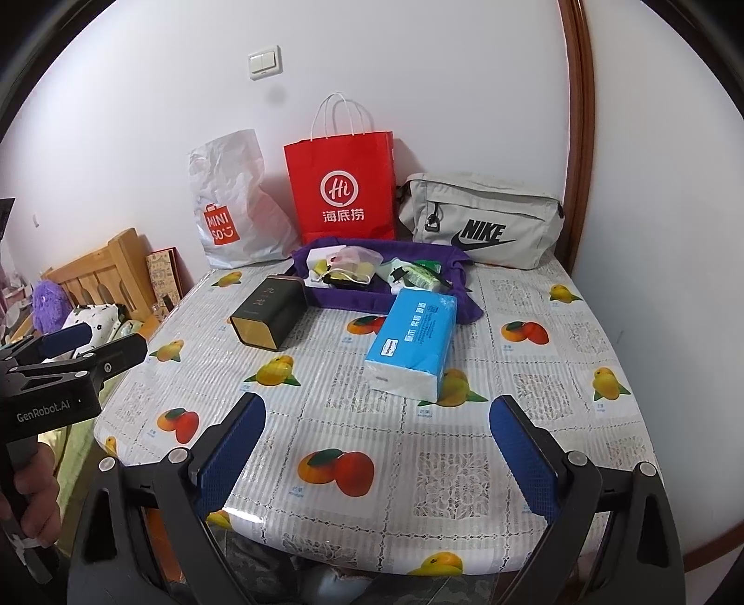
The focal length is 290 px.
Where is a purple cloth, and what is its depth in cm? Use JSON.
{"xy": [375, 301], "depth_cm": 47.2}
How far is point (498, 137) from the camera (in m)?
0.57
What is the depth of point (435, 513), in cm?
23.0
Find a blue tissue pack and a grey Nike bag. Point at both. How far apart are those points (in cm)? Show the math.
Blue tissue pack: at (407, 358), depth ≈ 32.5 cm
Grey Nike bag: at (502, 223), depth ≈ 53.6 cm
Difference across the image ≈ 33.1 cm
Depth difference = 53.6 - 32.5 = 21.1 cm
Distance = √(difference across the image² + depth difference²) = √(33.1² + 21.1²) = 39.3 cm
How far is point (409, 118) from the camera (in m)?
0.57
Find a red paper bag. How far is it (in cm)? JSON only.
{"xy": [342, 177], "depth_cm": 56.7}
